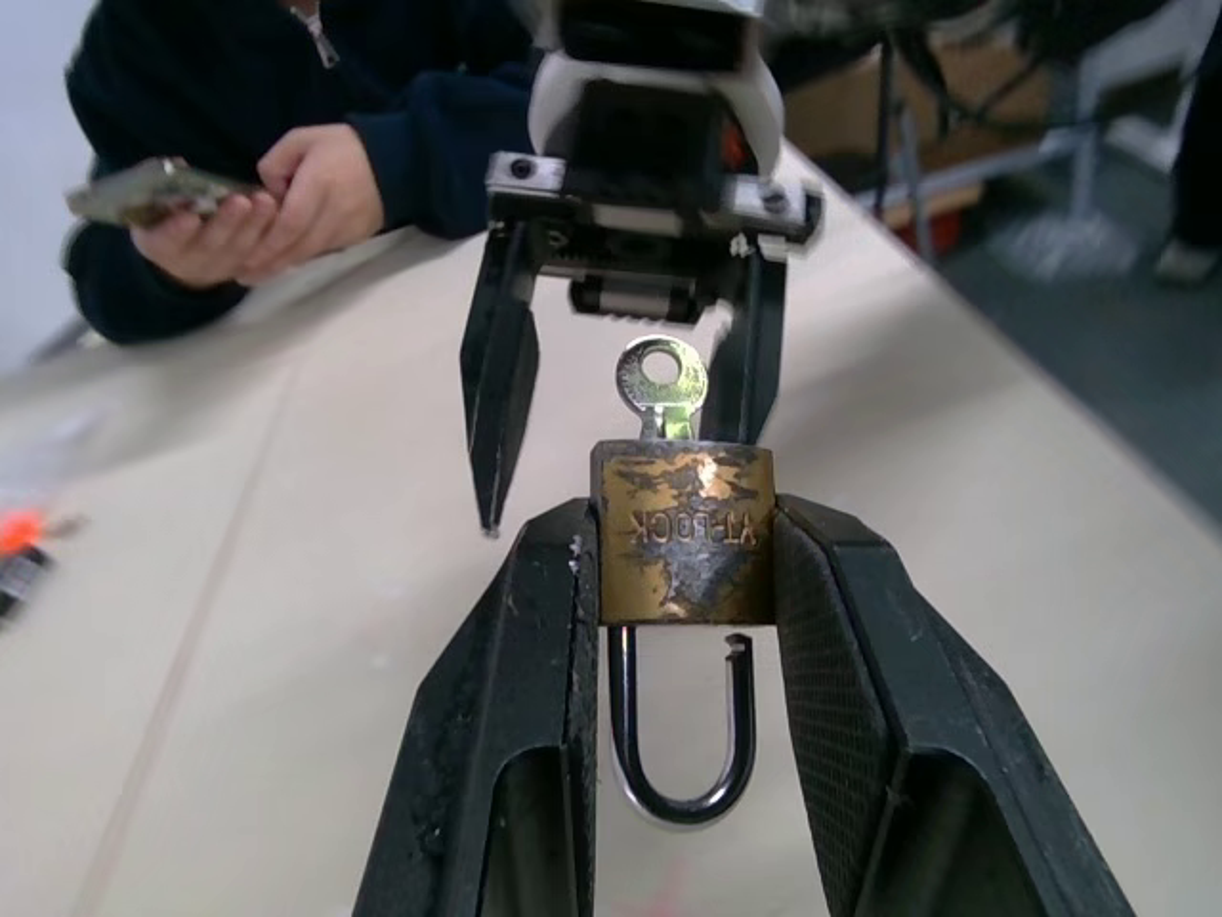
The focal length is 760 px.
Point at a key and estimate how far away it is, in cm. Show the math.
Position in the image: (659, 383)
Endpoints: (617, 387), (707, 387)
Apparent span = 707 − 617 = 90 px
Physical span ≈ 1.4 cm
Distance = focal length × physical span ÷ apparent span = 760 × 1.4 ÷ 90 = 11.8 cm
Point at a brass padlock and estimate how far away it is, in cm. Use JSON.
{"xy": [684, 533], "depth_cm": 9.9}
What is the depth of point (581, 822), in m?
0.063
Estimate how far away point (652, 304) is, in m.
0.189
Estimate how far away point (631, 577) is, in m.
0.097
